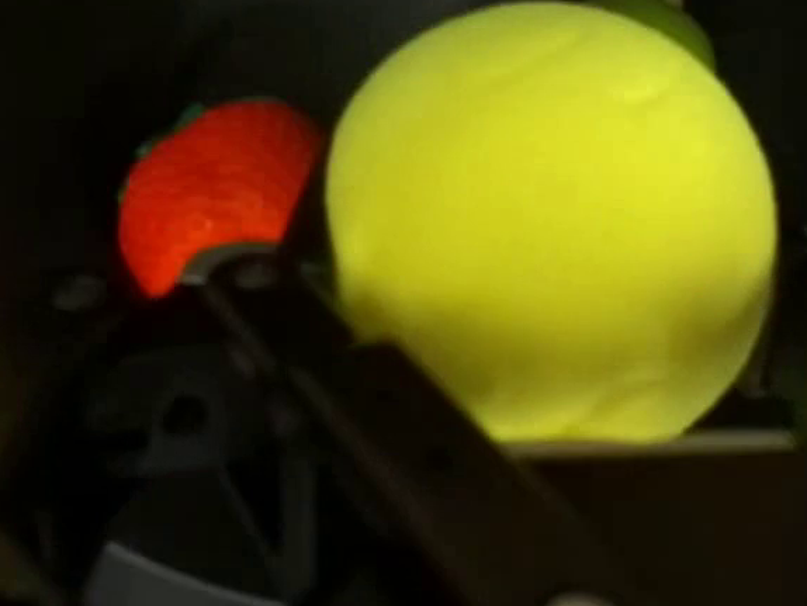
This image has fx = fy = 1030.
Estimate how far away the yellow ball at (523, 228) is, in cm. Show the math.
Real span ≈ 5.5 cm
Opposite edges: (332, 251), (775, 200)
Apparent span = √((775 - 332)² + (251 - 200)²) = 446 px
Depth = focal length · real span / apparent span = 1030 · 5.5 / 446 = 12.7 cm
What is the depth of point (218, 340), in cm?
11.2
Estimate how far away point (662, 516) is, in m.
0.086
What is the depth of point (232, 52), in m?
0.245
